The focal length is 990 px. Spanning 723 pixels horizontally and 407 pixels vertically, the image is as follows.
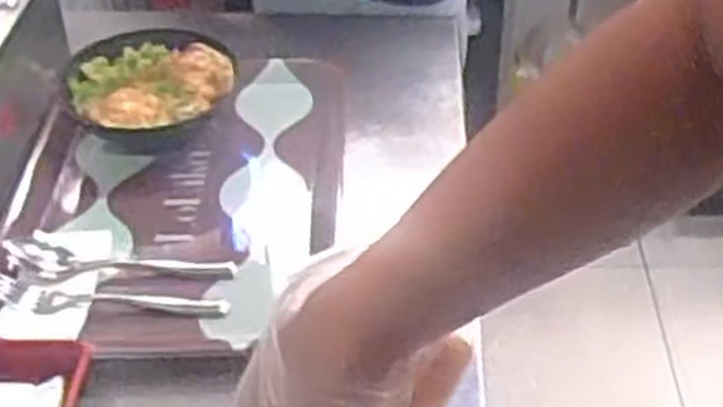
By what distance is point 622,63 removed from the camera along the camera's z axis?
455mm

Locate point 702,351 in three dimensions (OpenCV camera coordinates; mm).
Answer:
(653, 281, 1884)

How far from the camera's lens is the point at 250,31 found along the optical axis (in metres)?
1.253

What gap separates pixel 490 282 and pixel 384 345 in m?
0.058

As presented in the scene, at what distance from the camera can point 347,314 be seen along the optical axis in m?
0.484

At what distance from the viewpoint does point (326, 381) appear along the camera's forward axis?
478 millimetres

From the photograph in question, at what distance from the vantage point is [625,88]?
1.503ft

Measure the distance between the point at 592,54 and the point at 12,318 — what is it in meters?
0.576

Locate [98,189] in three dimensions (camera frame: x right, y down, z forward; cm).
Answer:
(-25.4, -1.5, 98.5)

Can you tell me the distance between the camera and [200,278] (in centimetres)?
88.6

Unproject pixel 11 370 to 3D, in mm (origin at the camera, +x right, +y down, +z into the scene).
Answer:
(-271, 128, 803)

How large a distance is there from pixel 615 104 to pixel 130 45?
72.3 centimetres

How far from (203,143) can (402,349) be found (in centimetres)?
60.2

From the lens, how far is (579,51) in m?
0.460

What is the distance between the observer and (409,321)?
1.572ft

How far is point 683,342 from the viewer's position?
1.877m
